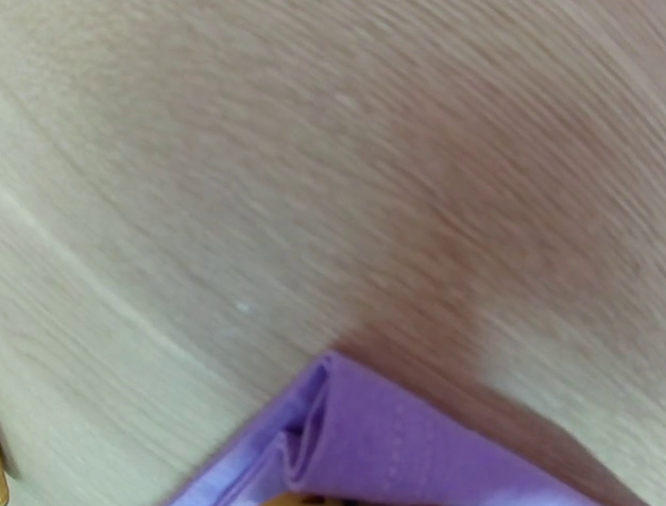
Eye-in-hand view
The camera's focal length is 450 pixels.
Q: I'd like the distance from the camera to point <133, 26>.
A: 6.7 cm
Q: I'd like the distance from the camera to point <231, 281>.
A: 7.9 cm
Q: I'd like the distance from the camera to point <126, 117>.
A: 7.3 cm
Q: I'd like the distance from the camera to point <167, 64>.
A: 6.8 cm
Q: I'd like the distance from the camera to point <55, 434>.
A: 10.6 cm
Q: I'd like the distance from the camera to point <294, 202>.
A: 7.3 cm
